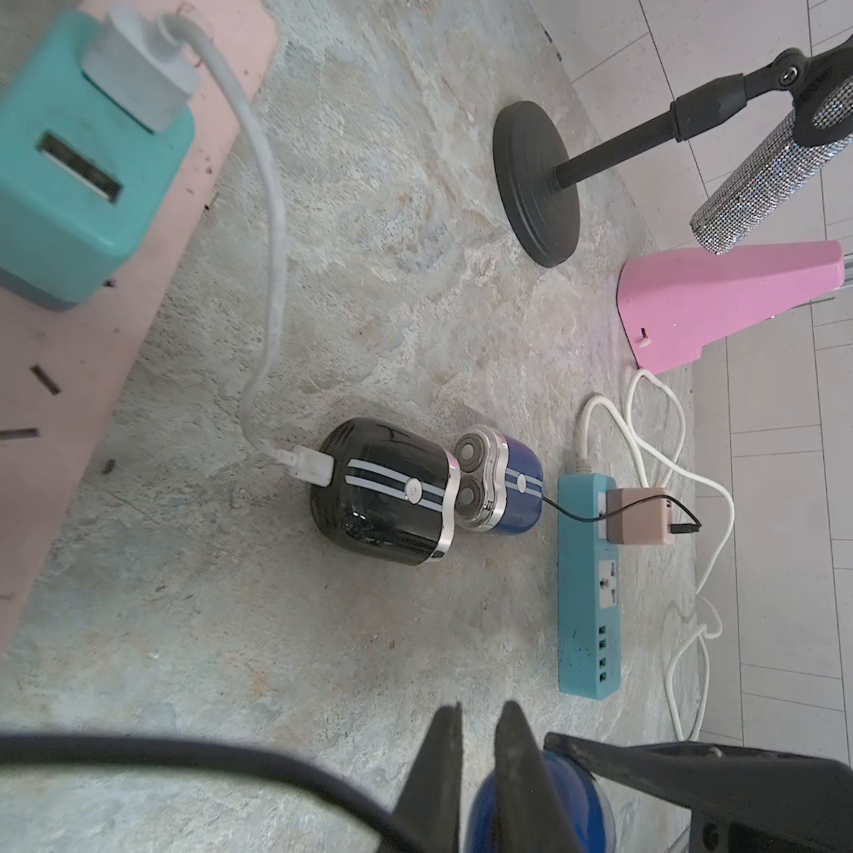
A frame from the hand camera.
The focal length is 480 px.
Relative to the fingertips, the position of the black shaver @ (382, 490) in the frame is higher.
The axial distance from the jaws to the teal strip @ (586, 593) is 20.5 cm.
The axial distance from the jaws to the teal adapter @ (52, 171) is 4.5 cm.
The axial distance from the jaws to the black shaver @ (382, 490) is 10.7 cm.
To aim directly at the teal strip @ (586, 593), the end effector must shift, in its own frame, down.
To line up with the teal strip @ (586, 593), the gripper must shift right.
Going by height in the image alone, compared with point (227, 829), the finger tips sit higher.
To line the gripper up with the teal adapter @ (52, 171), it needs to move 8.4 cm left.
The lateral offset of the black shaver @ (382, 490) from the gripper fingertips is 4.1 cm left.
